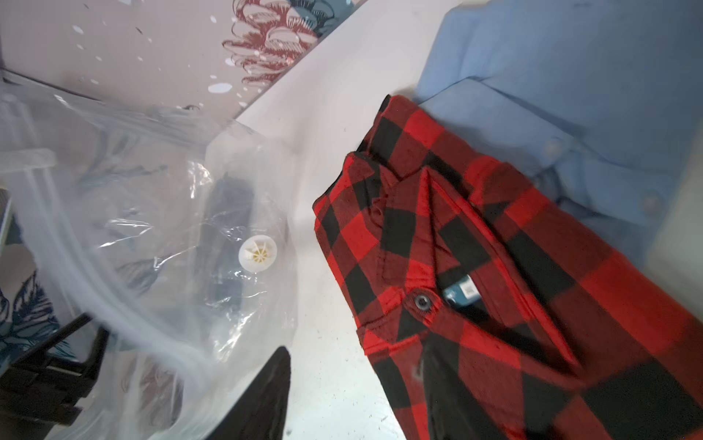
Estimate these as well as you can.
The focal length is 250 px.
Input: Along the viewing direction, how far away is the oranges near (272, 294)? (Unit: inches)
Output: I don't see the oranges anywhere in the frame.
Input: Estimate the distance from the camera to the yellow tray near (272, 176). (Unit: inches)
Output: I can't answer that: there isn't a yellow tray in the photo.
